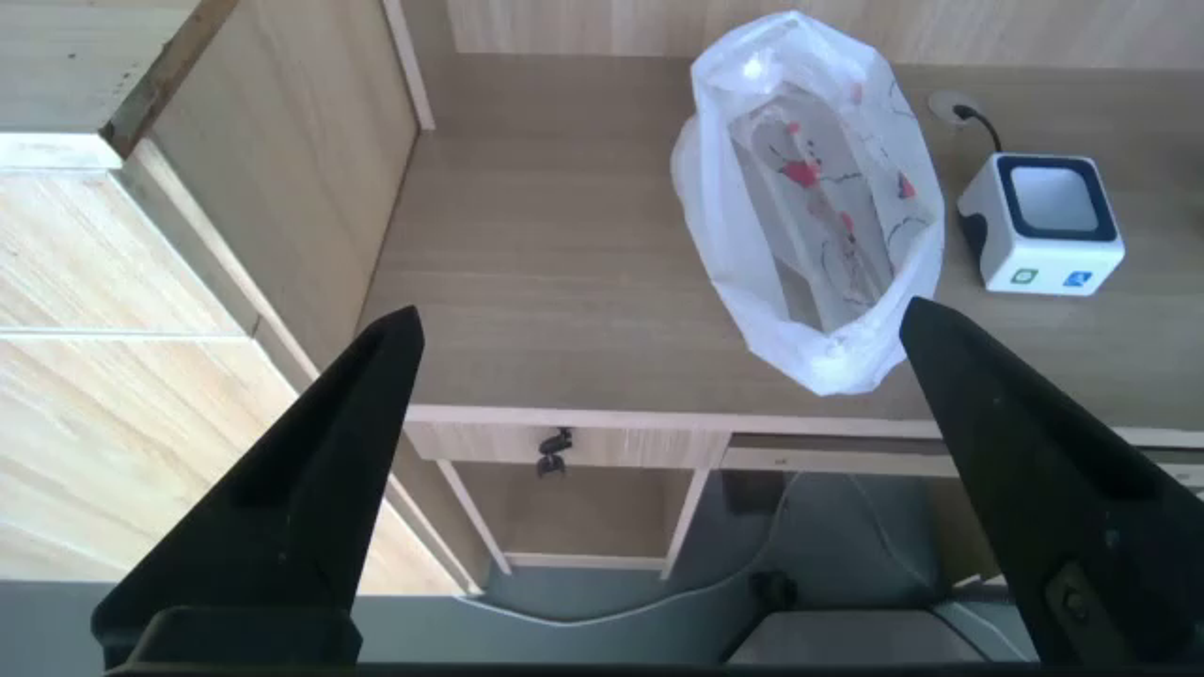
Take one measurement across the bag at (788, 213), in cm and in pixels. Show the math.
Physical span ≈ 18.8 cm
Edge pixels: (697, 245), (930, 164)
Span in pixels = √((930 − 697)² + (245 − 164)²) = 247 px
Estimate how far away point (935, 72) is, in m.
0.712
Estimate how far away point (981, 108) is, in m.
0.680
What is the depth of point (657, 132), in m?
0.659
